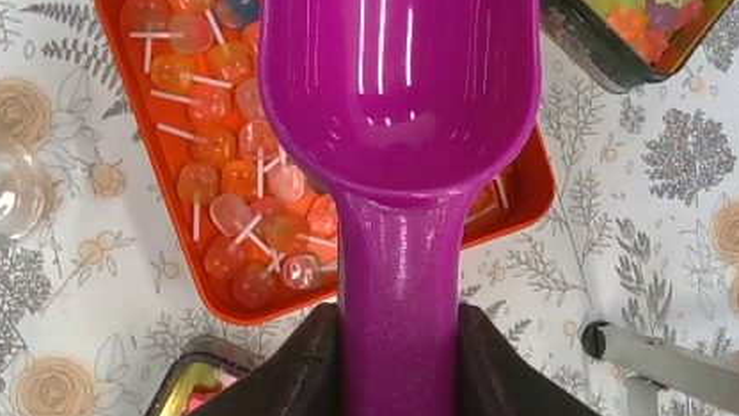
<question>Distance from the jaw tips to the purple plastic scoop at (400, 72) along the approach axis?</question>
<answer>0.06 metres</answer>
